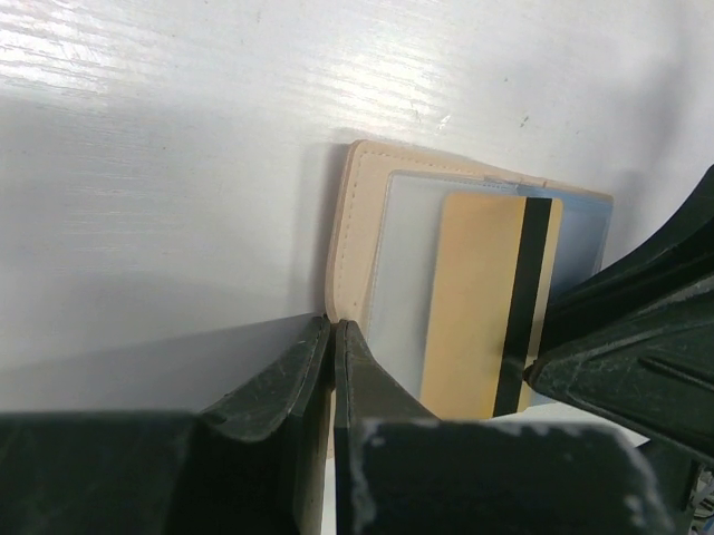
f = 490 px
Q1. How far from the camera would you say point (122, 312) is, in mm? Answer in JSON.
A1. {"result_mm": 117}

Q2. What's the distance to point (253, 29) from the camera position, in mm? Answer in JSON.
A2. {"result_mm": 119}

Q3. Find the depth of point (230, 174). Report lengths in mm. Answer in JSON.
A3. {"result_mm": 124}

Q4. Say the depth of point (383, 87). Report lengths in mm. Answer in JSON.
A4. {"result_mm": 145}

